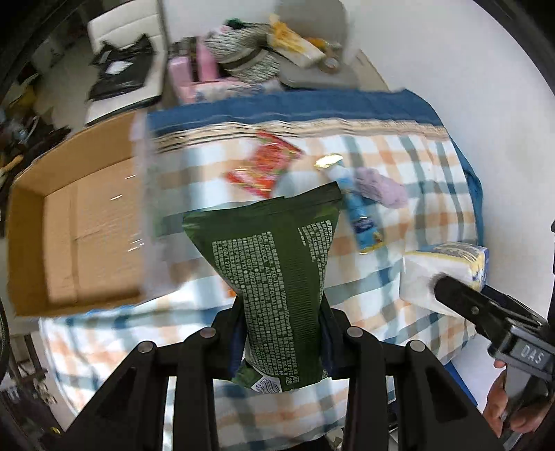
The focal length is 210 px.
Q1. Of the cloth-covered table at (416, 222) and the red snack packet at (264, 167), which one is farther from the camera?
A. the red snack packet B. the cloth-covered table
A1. B. the cloth-covered table

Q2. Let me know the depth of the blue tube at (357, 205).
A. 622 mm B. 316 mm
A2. B. 316 mm

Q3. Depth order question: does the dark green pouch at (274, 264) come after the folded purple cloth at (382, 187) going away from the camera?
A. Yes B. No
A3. B. No

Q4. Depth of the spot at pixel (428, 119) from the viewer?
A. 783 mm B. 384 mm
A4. B. 384 mm

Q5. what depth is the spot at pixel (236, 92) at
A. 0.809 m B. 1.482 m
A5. A. 0.809 m

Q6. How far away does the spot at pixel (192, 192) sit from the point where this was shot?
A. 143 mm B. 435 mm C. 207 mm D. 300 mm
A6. D. 300 mm

